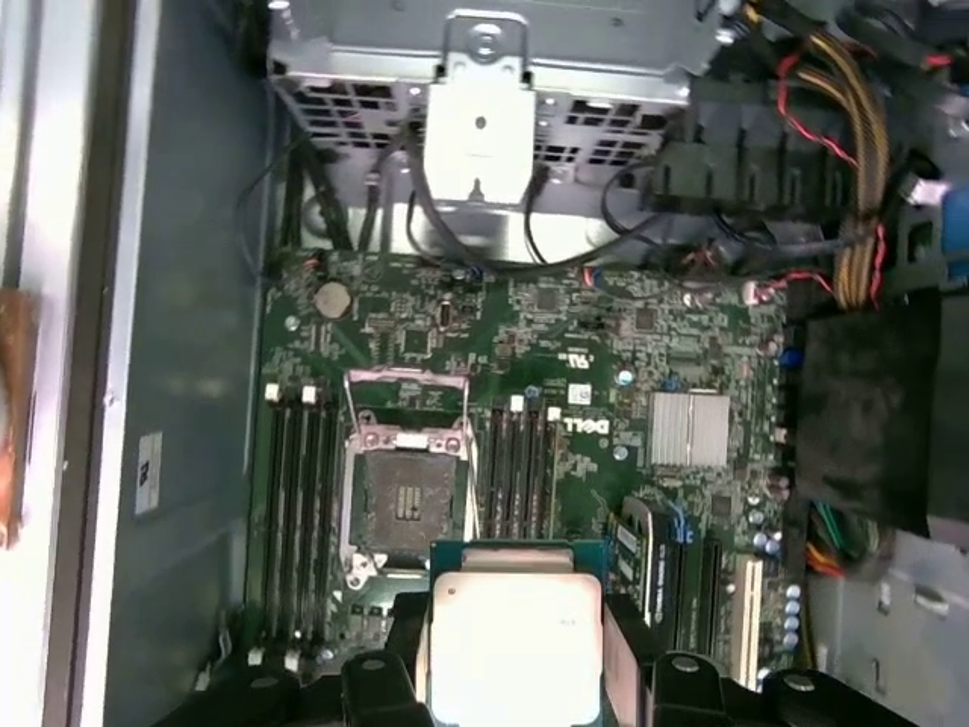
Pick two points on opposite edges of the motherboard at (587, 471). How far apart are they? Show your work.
Actual span: about 30.5 cm
Edges: (255, 452), (782, 483)
Span in the image = sqrt((782 - 255)^2 + (483 - 452)^2) = 528 px
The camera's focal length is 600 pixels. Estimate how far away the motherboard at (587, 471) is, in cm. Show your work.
Distance from the camera = focal length * actual span / span in the image = 600 * 30.5 / 528 = 34.7 cm
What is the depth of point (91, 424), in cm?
19.5
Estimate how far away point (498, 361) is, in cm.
35.0
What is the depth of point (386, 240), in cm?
36.4
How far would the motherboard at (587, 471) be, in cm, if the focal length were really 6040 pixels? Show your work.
Distance from the camera = focal length * actual span / span in the image = 6040 * 30.5 / 528 = 348.9 cm
